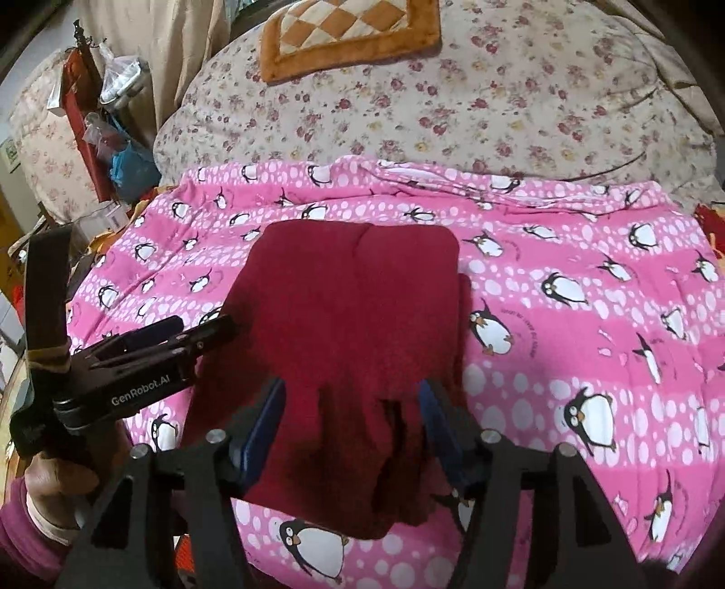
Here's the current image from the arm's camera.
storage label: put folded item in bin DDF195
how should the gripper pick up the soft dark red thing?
pinch it gently by an edge or a fold and lift slowly so it doesn't drag the cover underneath along with it.
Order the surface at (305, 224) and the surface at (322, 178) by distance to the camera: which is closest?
The surface at (305, 224), by the look of it.
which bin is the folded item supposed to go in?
bin DDF195
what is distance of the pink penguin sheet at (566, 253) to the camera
Approximately 26.3 cm.
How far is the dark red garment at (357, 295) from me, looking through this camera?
It's roughly 19.1 cm from the lens.
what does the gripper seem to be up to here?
it looks like it's being used to handle or fold a piece of clothing on a bed or couch.
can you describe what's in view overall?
a dark red piece of fabric, probably a garment, lies on a bright pink cover printed with penguins and pale dots. behind it is a flowery cream cover with a quilted brown and cream piece on top, and some bags and clutter sit off to the left. black gripper parts show in the foreground, with a hand at the lower left.
